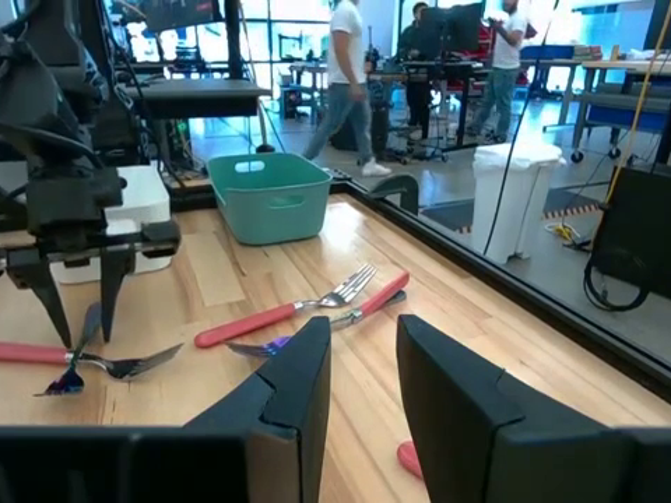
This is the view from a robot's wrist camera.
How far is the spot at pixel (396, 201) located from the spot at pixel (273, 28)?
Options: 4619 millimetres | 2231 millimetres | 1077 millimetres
4619 millimetres
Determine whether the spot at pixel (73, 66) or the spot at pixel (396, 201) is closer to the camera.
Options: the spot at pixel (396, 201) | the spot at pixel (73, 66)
the spot at pixel (73, 66)
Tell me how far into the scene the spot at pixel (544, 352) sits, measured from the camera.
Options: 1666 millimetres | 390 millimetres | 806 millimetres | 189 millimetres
390 millimetres
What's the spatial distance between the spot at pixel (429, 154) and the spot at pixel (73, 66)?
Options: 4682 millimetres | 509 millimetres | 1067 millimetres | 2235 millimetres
4682 millimetres
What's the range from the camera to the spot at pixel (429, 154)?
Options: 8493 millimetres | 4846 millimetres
4846 millimetres
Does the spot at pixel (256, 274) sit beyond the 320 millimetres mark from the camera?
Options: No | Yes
Yes
